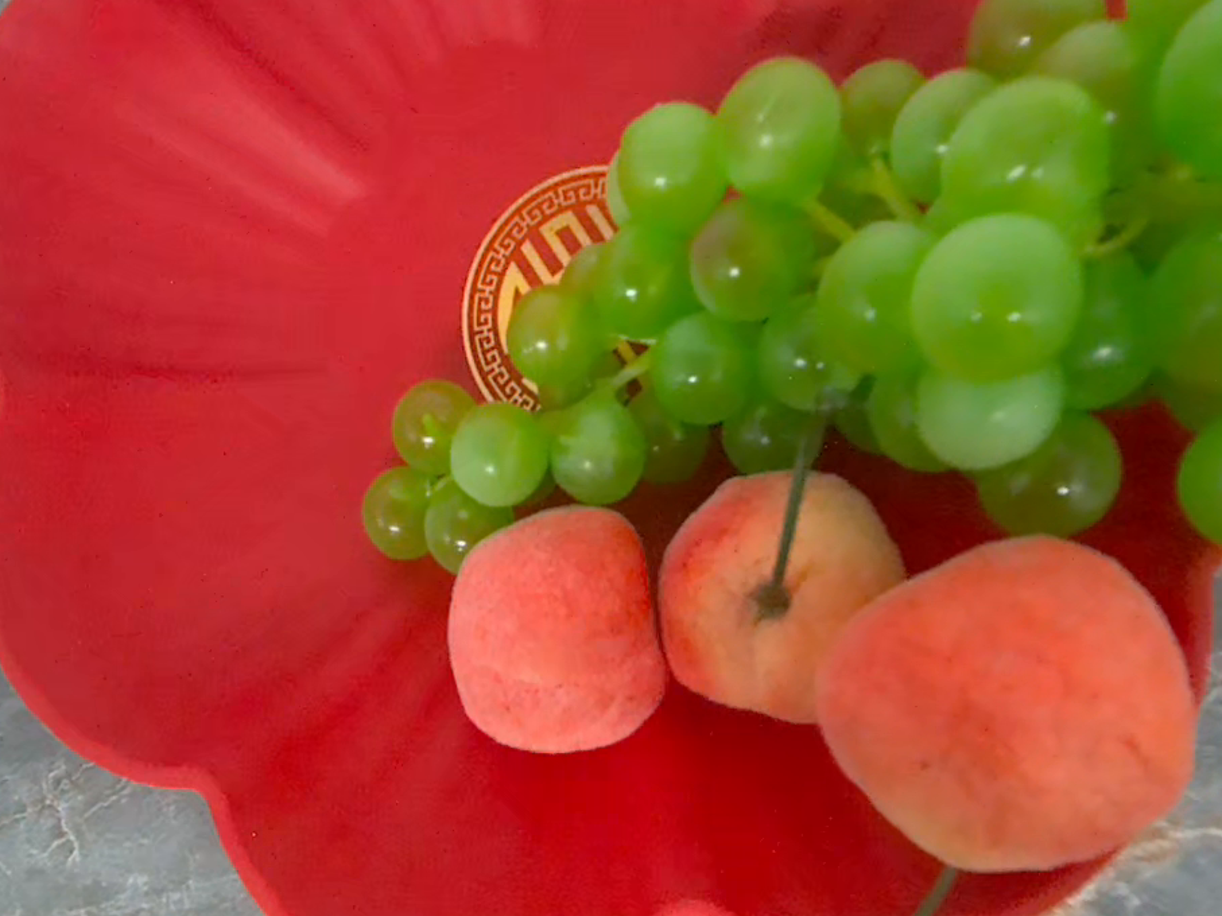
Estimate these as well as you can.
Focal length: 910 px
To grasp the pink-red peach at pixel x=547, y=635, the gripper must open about 1.4in.
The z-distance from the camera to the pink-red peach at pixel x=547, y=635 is 6.1in.
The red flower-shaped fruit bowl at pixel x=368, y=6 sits 8.1in from the camera.
